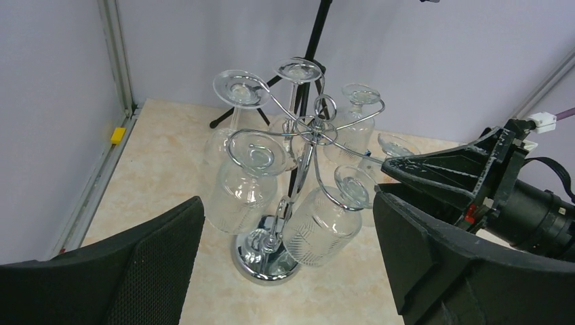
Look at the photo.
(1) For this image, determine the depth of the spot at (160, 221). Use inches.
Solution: 4.2 in
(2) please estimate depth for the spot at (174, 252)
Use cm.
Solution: 10.8 cm
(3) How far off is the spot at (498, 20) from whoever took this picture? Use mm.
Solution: 748 mm
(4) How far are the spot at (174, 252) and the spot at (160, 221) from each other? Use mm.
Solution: 13 mm
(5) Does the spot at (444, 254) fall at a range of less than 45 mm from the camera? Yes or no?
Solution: no
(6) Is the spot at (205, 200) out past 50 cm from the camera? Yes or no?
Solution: yes
